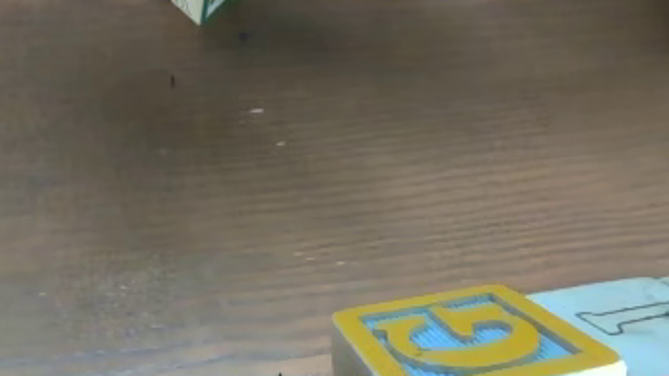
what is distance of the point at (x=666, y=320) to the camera 0.108 m
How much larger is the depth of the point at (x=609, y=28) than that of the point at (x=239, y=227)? 0.074 m
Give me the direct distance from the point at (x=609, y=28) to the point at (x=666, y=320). 0.271 m
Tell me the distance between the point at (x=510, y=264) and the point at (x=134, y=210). 0.172 m
